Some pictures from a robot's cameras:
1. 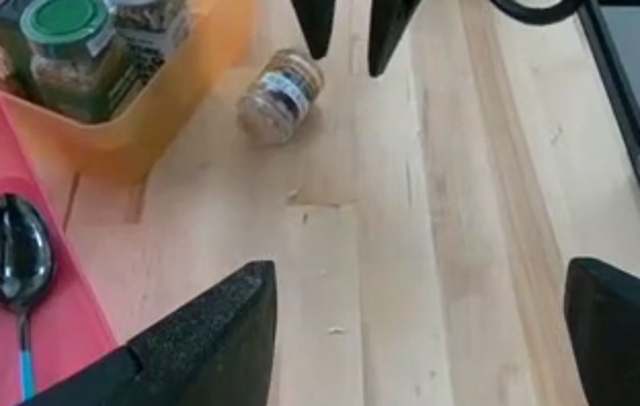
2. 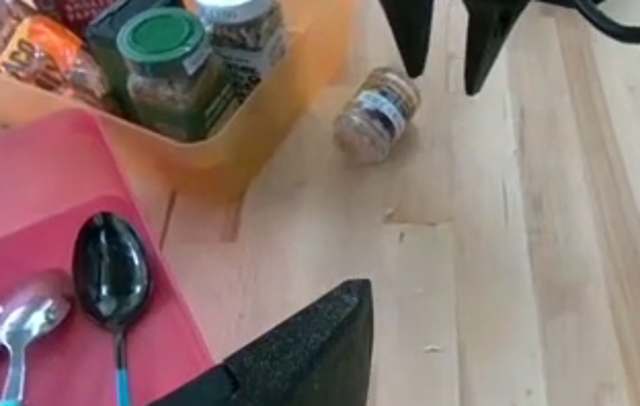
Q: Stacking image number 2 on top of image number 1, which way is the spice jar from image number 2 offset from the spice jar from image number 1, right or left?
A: right
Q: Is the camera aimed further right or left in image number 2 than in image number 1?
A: left
